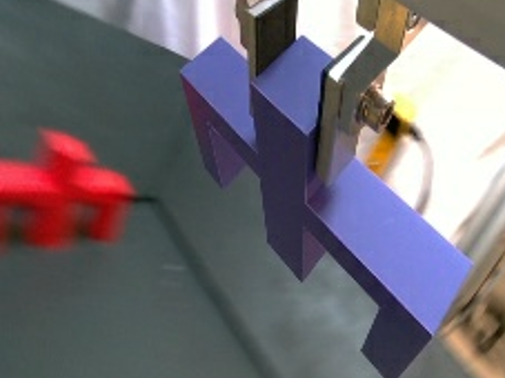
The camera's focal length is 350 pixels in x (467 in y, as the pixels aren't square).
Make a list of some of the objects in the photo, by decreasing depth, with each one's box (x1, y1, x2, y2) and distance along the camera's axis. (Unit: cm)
1. red plastic block: [71, 167, 136, 240], 42.8 cm
2. red plastic block: [0, 162, 73, 247], 39.5 cm
3. red plastic block: [38, 129, 96, 185], 36.8 cm

